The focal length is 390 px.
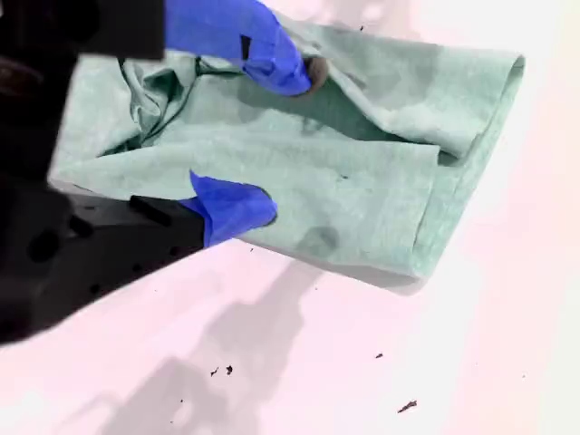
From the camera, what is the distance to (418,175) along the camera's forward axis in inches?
6.64

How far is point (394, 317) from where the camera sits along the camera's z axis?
0.545 ft

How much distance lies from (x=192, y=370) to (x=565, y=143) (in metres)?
0.201

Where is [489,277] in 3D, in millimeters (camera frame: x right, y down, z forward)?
(75, 32, 166)

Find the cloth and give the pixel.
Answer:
(381, 153)

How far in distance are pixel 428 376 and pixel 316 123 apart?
0.436ft

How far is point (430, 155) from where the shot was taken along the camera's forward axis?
0.169 meters

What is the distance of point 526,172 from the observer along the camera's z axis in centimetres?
17.7

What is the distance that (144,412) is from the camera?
17.5cm

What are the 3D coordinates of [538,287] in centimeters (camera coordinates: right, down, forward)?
(9.2, 3.5, 16.0)

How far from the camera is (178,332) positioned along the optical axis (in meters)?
0.187

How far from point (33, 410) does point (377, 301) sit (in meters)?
0.173

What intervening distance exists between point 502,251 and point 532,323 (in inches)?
1.29

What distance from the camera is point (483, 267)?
0.167 m

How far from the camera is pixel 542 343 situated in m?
0.151
